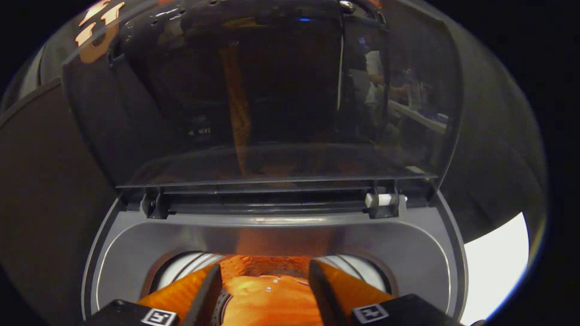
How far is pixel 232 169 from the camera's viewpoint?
0.17 m

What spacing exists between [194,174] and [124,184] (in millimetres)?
107

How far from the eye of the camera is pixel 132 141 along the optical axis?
0.15 metres

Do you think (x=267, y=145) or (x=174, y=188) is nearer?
(x=267, y=145)

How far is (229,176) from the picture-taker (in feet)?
0.55

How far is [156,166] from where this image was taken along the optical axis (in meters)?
0.16

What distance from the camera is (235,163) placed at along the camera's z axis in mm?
162

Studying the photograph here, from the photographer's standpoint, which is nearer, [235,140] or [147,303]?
[147,303]

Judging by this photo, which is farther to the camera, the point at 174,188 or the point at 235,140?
the point at 174,188

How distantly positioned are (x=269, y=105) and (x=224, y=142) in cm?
5.1

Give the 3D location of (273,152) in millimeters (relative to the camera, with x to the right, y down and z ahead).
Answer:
(-13, -10, 156)

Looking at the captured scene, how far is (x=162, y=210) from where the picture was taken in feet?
0.55

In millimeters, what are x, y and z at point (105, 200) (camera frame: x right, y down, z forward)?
(-219, 42, 152)

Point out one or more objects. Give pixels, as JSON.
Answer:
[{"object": "drum", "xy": [181, 266]}, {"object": "orange garment", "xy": [270, 320]}, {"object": "washing machine", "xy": [127, 254]}]

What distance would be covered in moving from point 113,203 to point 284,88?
24.0 cm

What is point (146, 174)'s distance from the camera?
167 millimetres

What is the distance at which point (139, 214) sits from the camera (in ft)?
0.53

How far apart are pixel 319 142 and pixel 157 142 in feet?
0.47
